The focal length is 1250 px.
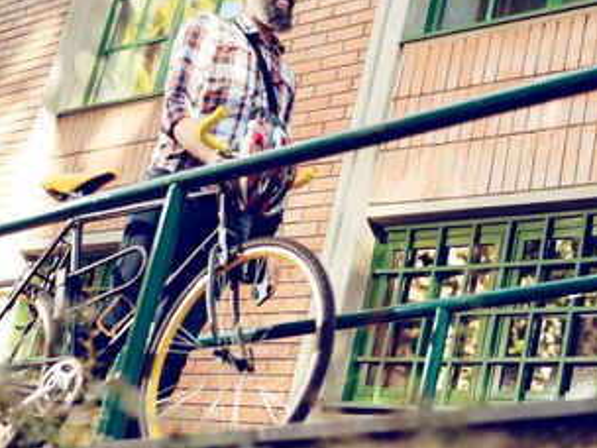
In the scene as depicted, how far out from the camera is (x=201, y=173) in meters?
3.50

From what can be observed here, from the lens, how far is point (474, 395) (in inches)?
232

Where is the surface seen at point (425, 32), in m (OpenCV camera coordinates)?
(0.75, -1.13, 7.34)

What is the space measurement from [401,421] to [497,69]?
4846mm

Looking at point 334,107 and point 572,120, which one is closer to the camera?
point 572,120

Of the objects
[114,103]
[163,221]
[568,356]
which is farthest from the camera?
[114,103]

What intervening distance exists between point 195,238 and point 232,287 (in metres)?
0.34

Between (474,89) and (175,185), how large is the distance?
11.5ft

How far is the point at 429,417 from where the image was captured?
202 centimetres

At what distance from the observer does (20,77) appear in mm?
9948

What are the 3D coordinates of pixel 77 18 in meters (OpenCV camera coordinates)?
(-1.69, -1.58, 9.80)

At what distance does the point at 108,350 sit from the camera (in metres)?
4.43

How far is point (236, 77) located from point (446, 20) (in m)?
3.21

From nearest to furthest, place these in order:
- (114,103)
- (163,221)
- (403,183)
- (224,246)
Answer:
1. (163,221)
2. (224,246)
3. (403,183)
4. (114,103)

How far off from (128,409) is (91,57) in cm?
710

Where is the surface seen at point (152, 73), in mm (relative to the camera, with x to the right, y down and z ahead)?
(-1069, -1105, 9323)

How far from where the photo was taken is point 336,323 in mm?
3767

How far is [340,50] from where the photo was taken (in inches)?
297

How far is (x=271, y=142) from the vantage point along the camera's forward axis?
4380 millimetres

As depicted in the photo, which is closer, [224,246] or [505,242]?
[224,246]

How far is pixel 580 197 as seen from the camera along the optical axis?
5975mm

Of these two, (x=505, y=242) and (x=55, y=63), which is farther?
(x=55, y=63)

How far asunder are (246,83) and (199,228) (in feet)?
1.78
